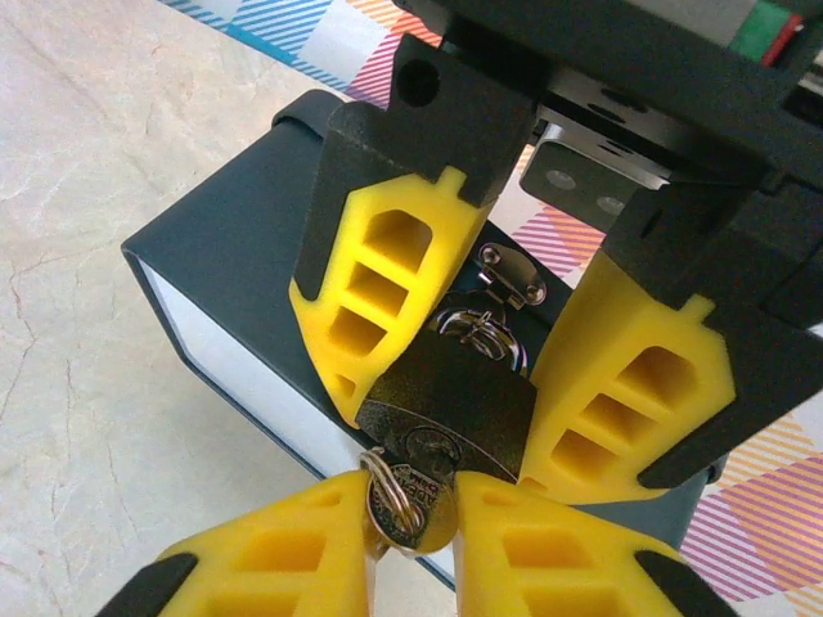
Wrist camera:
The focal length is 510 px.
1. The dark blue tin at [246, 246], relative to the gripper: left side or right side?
left
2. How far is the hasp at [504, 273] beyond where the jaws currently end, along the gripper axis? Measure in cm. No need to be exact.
6
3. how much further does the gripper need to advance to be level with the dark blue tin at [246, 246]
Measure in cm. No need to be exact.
6
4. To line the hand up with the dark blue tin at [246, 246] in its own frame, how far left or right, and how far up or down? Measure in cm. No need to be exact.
4 left, then 3 up
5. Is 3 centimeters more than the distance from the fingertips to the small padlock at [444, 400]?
yep
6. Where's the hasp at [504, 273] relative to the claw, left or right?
right
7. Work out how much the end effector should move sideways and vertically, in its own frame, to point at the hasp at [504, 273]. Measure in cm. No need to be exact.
3 right, then 2 up
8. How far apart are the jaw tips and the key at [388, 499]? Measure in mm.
7
